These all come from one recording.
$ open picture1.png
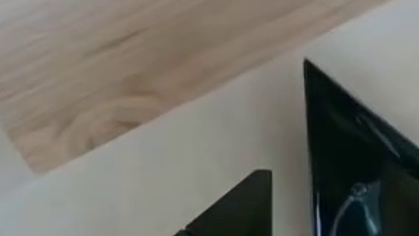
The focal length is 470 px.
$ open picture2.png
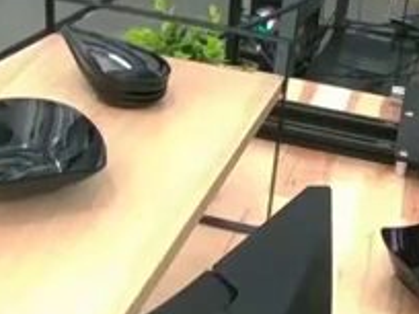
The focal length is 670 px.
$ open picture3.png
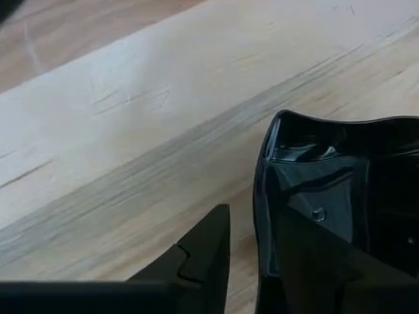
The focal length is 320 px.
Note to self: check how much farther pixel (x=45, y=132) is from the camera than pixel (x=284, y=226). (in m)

0.035 meters

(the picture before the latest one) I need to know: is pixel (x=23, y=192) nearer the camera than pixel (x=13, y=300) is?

no

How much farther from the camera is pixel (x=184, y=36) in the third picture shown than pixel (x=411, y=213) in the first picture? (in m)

0.051 meters

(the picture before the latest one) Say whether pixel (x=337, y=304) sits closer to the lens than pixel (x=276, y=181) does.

yes

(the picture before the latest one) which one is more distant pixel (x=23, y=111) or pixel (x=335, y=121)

pixel (x=335, y=121)

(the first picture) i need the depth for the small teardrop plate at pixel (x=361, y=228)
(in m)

0.139 meters

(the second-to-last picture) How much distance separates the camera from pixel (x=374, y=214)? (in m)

0.638 meters

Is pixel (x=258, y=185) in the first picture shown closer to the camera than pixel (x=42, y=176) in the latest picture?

yes

